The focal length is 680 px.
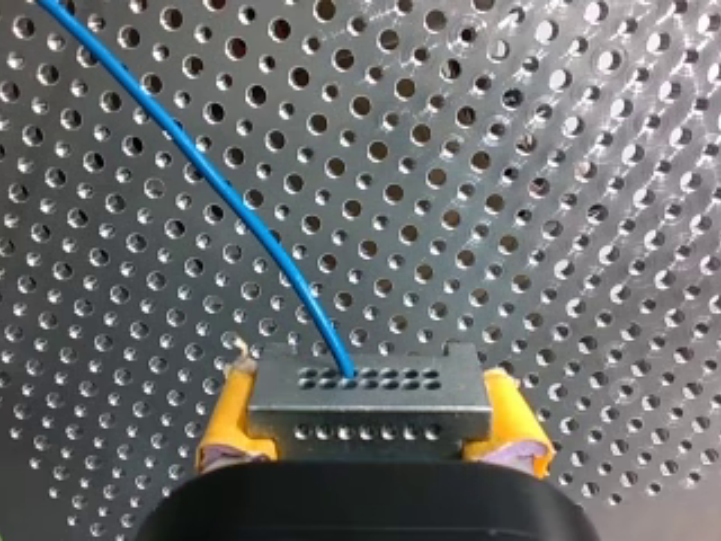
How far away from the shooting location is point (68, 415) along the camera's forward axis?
1.152 ft

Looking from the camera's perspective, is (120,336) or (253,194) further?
(120,336)

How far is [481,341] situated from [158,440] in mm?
176

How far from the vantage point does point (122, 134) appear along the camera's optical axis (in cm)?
30.1

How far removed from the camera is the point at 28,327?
1.101 ft

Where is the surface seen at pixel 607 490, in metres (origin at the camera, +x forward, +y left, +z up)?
(0.346, -0.127, -0.113)

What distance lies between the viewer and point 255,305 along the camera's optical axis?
1.062 ft

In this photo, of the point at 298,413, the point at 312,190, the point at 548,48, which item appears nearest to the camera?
the point at 298,413

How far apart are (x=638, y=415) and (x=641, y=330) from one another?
0.046m

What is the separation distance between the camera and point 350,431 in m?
0.116

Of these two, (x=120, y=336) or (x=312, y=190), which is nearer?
(x=312, y=190)

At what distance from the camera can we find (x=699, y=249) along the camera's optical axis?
302 mm

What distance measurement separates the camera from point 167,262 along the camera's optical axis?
319 mm

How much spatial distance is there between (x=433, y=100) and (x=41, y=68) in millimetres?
168

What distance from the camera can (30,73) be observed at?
0.966 feet

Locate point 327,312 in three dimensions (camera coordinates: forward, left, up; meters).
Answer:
(0.323, 0.016, -0.020)

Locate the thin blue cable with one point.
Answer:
(219, 185)

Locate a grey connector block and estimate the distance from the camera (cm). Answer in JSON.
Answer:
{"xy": [366, 388], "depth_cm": 11.8}

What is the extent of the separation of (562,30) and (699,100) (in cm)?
6.6
